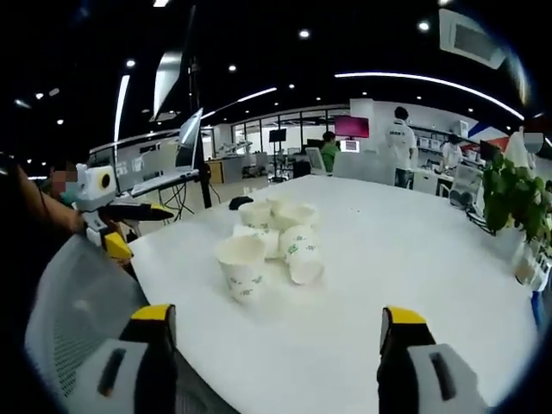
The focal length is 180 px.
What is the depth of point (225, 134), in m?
5.193
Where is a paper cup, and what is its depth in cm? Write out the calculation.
Position in the image: (240, 254)
Opposite edges: (223, 271), (264, 267)
Span in the image = √((264 − 223)² + (271 − 267)²) = 41 px
Actual span ≈ 5.5 cm
Depth = focal length × actual span / span in the image = 180 × 5.5 / 41 = 24.1 cm
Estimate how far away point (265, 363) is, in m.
0.160
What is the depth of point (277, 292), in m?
0.273
